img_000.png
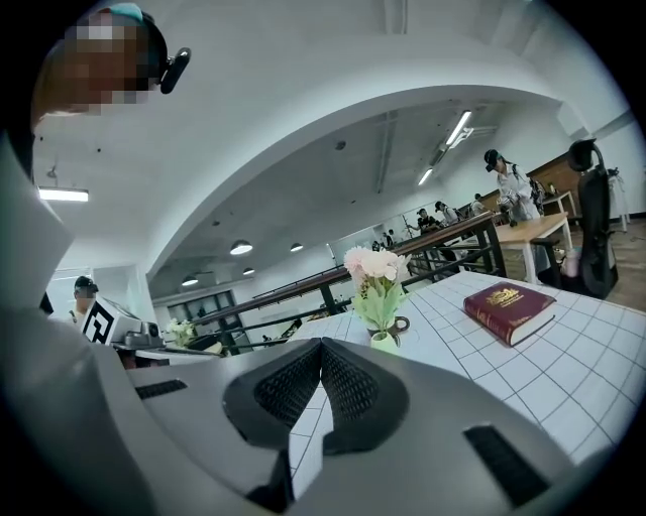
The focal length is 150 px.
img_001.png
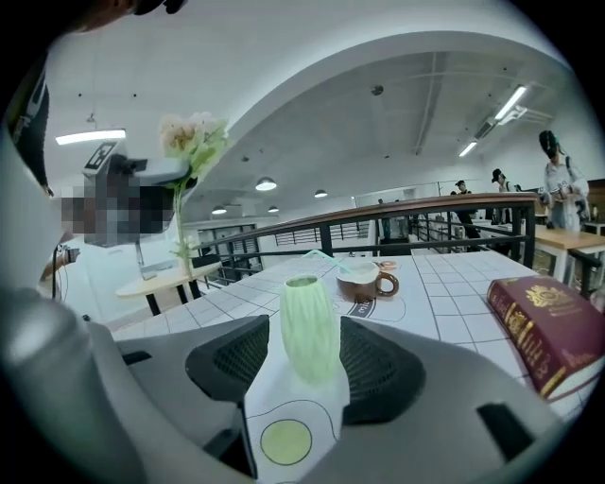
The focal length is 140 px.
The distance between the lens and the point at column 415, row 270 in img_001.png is 0.364 meters.
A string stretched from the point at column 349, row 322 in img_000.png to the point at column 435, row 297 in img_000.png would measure 0.402 meters.
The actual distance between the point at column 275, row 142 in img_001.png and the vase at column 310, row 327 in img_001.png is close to 3.670 meters.
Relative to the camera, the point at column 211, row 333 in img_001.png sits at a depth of 0.064 meters.
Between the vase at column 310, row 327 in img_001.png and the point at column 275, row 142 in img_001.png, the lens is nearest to the vase at column 310, row 327 in img_001.png.
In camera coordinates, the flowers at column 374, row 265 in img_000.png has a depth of 0.251 meters.
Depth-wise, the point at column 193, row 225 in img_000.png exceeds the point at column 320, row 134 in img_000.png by 0.422 meters.
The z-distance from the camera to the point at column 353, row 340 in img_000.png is 0.498 meters.
